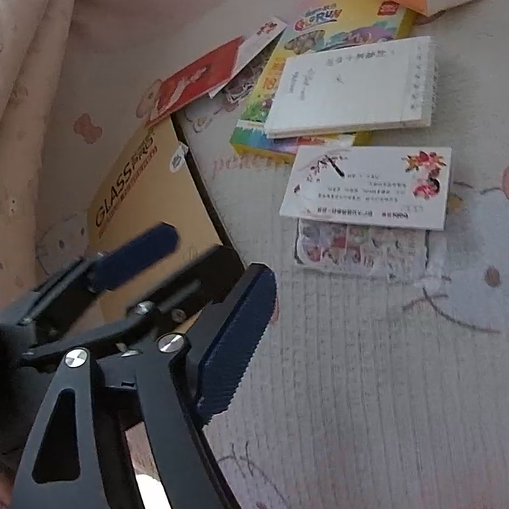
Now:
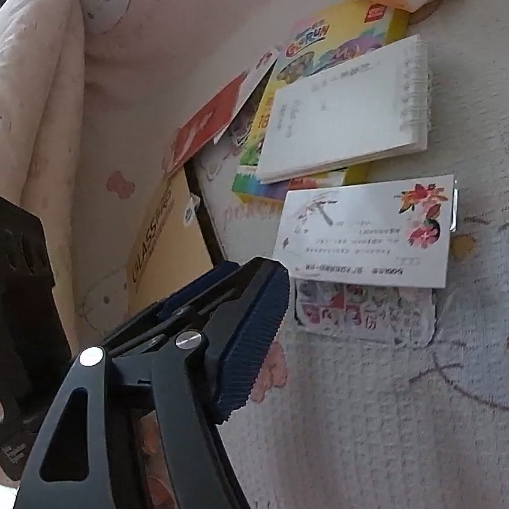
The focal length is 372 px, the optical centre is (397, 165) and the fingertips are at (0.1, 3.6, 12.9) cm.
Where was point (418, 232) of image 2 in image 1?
[421, 187]
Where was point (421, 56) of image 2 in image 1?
[431, 53]
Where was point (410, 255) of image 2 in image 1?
[415, 204]
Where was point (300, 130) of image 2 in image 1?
[313, 96]
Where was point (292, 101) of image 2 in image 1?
[306, 70]
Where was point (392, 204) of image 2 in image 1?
[399, 164]
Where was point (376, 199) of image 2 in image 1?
[384, 159]
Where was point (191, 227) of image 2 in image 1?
[179, 173]
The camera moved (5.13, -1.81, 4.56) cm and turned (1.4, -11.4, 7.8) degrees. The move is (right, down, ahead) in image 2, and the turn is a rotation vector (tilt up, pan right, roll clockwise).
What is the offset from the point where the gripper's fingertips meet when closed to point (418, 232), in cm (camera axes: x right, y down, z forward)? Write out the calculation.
In image 1: (421, 187)
Lens distortion: small
With the camera's turn undone = (421, 187) rotated by (-1.4, 11.4, -7.8) degrees = (501, 188)
Disparity in x = 501 − 418 = 83 px
Pixels from centre = 501 − 397 = 104 px
Depth = (focal length × move right − pixels from centre × move ahead) / disparity = (372 × 5.13 − 104 × 4.56) / 83 = (1908.36 − 474.24) / 83 = 1434.12 / 83 = 17.3 cm
Right of the camera = (x − centre x) × depth / focal length = (418 − 397) × 17.3 / 372 = 1.0 cm
Down from the camera = (y − centre y) × depth / focal length = (232 − 165) × 17.3 / 372 = 3.1 cm
From the fingertips = (right, down, depth) − fingertips = (1.0, 3.1, 17.3) − (0.1, 3.6, 12.9) = (0.9, -0.5, 4.4) cm
Would closing now pinch that exact spot? no
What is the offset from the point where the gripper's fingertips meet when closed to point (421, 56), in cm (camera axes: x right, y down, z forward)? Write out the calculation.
In image 1: (431, 53)
Lens distortion: small
With the camera's turn undone = (431, 53) rotated by (-1.4, 11.4, -7.8) degrees = (492, 50)
Disparity in x = 492 − 421 = 71 px
Pixels from centre = 492 − 397 = 95 px
Depth = (focal length × move right − pixels from centre × move ahead) / disparity = (372 × 5.13 − 95 × 4.56) / 71 = (1908.36 − 433.2) / 71 = 1475.16 / 71 = 20.8 cm
Right of the camera ≈ 1.4 cm
Down from the camera ≈ -6.3 cm
From the fingertips = (right, down, depth) − fingertips = (1.4, -6.3, 20.8) − (0.1, 3.6, 12.9) = (1.3, -9.9, 7.9) cm
Would closing now pinch that exact spot? no
